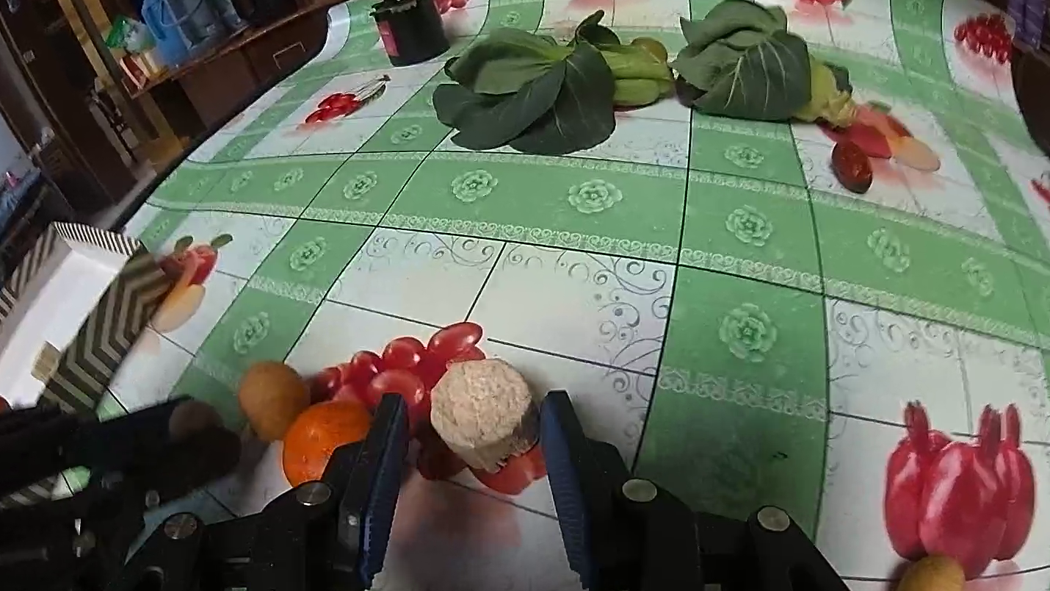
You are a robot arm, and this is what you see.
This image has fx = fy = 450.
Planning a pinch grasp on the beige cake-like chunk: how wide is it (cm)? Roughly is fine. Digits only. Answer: 3
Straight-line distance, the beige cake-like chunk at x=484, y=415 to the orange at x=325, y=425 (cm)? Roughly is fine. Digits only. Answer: 4
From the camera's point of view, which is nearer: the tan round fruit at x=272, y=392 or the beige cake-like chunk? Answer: beige cake-like chunk
